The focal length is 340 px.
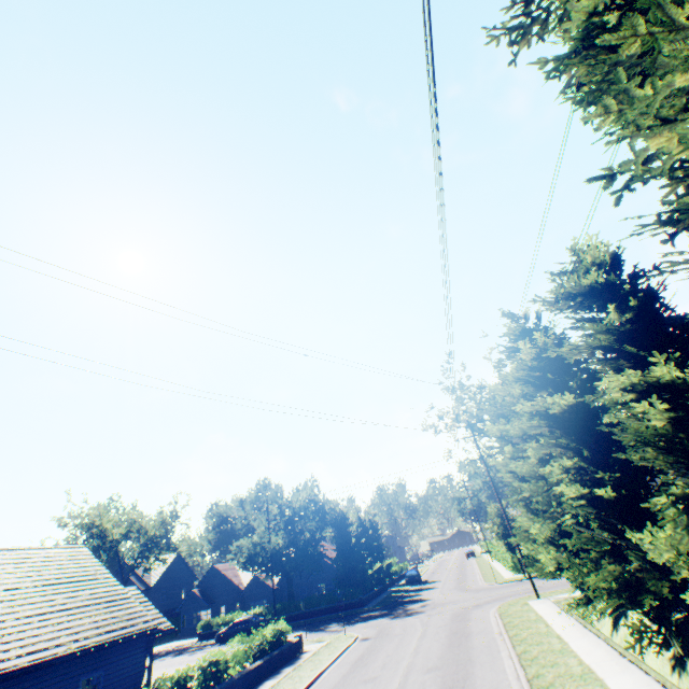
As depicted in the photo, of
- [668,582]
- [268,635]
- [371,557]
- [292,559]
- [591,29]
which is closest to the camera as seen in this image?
[591,29]

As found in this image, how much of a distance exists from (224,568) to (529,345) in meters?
56.3

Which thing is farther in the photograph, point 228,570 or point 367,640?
point 228,570

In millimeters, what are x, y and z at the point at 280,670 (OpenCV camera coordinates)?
(-3443, 17503, 18516)

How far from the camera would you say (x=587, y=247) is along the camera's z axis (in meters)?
8.90

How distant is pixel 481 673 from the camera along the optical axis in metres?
12.3

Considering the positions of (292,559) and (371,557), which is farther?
(371,557)

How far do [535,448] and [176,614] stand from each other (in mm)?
66771

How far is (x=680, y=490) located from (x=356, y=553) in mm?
41196

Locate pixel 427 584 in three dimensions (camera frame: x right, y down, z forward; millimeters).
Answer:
(10346, 29703, 42719)

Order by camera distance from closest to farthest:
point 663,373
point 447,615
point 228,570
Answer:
point 663,373 < point 447,615 < point 228,570

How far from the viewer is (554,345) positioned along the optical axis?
13055mm

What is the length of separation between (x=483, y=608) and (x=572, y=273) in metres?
23.2

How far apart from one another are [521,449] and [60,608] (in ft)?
71.2

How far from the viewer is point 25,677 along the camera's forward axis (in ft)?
37.3

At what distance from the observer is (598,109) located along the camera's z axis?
202 inches

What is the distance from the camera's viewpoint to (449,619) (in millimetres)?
21516

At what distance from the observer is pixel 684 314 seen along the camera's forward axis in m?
7.09

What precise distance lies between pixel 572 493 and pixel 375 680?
11051mm

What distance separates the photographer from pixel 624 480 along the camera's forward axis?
37.4 ft

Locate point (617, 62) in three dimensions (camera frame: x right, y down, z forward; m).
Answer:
(3.59, -3.71, 4.54)

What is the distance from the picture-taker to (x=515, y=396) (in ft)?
60.8

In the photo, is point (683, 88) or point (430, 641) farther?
point (430, 641)
